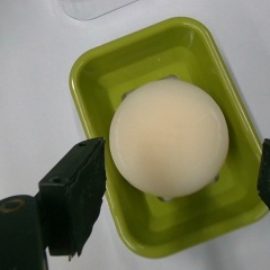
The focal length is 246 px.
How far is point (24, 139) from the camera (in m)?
0.188
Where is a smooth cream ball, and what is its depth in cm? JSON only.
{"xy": [169, 145], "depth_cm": 12.7}
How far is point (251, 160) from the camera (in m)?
0.143
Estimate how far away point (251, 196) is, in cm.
14.3
